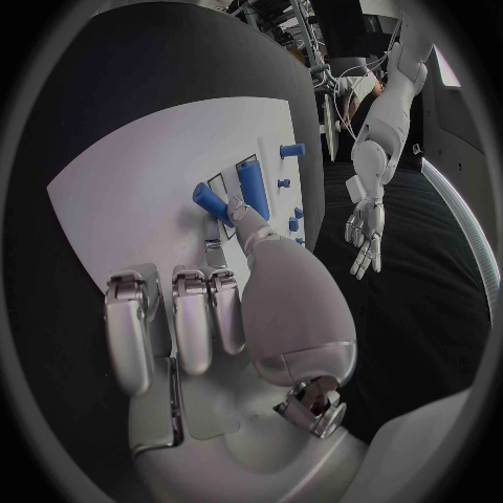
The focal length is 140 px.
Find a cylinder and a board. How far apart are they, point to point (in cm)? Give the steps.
Cylinder: at (249, 183), depth ≈ 14.5 cm
Board: at (136, 188), depth ≈ 8.4 cm
Gap in the image plane ≈ 8.9 cm
Depth gap = 14.5 − 8.4 = 6.1 cm
Distance = √(gap in the image plane² + depth gap²) = √(8.9² + 6.1²) = 10.8 cm
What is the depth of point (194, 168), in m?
0.120
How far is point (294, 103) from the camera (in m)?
0.287
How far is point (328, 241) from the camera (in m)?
0.972
